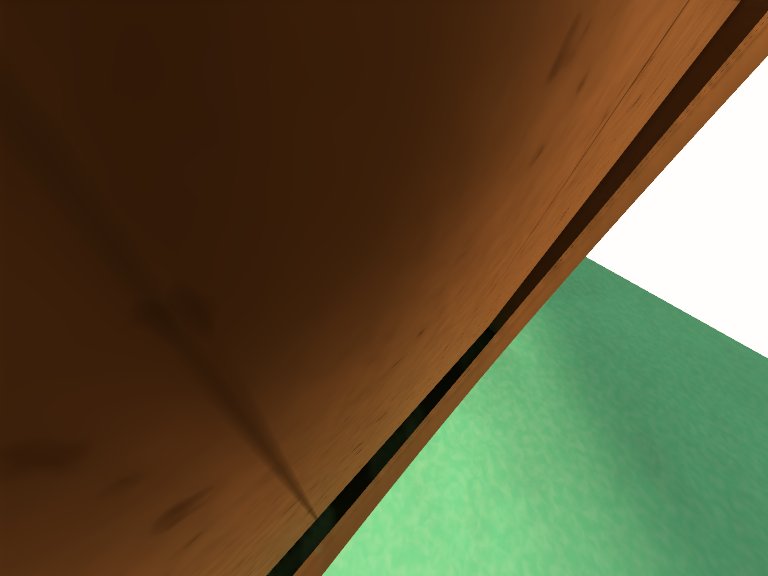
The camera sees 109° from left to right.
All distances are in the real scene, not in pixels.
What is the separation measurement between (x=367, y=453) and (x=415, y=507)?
20.21 inches

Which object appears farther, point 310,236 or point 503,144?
point 503,144

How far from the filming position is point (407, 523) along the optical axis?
3.915ft

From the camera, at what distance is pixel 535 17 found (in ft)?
0.392

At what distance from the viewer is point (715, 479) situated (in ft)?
4.971

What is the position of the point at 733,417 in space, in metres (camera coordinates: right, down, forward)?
(2.265, 0.839, 1.794)

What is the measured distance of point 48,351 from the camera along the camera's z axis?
6.2cm

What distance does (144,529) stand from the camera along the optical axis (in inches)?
5.69

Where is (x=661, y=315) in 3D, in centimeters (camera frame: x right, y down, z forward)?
(235.7, 23.4, 235.1)

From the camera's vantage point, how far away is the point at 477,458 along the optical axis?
1.404 m

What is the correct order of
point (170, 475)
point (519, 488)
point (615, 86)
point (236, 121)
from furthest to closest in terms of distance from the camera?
point (519, 488)
point (615, 86)
point (170, 475)
point (236, 121)

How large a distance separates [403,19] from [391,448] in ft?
5.131

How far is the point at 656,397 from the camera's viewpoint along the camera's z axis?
5.922 ft

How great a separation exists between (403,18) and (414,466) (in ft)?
5.179

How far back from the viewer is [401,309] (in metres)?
0.235

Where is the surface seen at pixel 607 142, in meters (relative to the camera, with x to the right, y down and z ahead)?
(0.443, -0.289, 0.549)

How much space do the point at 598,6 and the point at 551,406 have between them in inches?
76.32

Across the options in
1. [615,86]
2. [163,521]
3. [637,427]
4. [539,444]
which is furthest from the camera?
[637,427]

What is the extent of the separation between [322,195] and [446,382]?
5.621 ft

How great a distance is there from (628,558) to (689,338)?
6.108ft

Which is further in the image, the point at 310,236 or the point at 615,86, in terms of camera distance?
the point at 615,86

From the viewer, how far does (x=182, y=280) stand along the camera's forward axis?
75 mm

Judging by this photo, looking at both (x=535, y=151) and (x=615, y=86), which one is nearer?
(x=535, y=151)
